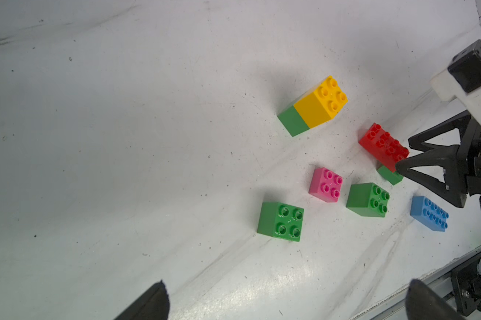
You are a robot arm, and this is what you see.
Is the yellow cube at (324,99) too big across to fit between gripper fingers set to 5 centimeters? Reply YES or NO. NO
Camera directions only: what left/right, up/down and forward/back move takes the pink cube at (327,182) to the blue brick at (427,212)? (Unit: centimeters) right 16.7, down 5.2, forward 7.8
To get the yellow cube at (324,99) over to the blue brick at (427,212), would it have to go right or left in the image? right
